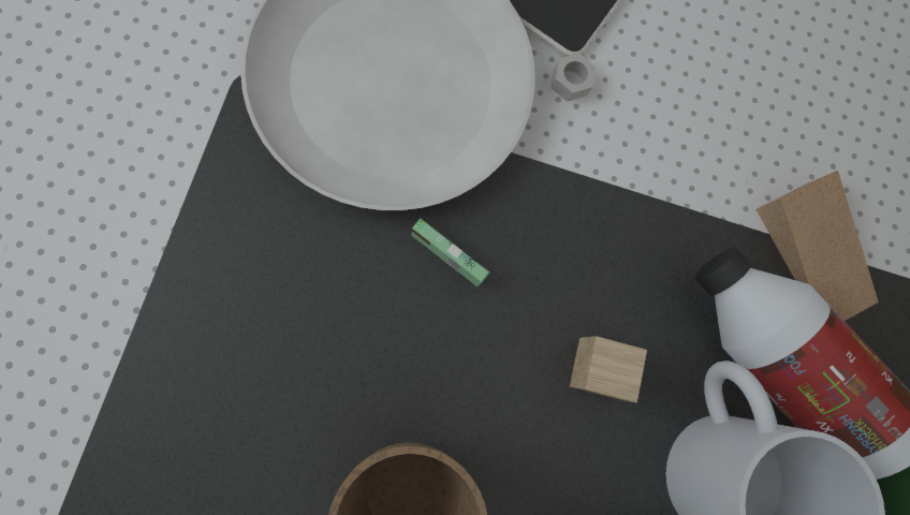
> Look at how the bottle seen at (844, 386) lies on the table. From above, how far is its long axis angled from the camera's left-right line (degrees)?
48
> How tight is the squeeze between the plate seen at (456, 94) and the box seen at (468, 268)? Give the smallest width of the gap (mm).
6
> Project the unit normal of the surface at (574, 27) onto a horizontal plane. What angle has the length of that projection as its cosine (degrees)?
90
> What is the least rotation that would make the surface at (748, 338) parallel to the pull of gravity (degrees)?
25
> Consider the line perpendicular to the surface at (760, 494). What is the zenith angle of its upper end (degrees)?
0
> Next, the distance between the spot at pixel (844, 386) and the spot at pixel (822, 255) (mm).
99
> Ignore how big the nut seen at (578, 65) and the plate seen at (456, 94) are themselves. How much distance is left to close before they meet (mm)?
18
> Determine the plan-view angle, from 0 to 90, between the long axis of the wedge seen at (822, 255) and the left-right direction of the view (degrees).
64
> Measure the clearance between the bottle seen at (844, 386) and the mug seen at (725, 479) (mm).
9
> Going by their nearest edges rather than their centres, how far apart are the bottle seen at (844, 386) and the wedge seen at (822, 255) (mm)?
20
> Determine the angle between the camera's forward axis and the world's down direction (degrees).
11
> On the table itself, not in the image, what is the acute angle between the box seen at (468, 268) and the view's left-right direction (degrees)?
38
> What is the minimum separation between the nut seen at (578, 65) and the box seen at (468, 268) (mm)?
132
